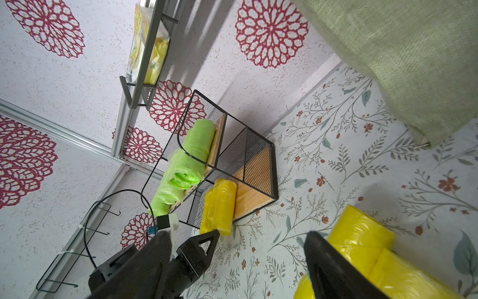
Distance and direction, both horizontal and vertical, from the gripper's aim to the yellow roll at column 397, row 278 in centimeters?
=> 13.1 cm to the right, 6.4 cm down
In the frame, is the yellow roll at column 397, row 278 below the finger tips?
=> yes
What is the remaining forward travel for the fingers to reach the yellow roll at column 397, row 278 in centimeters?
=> 1.6 cm
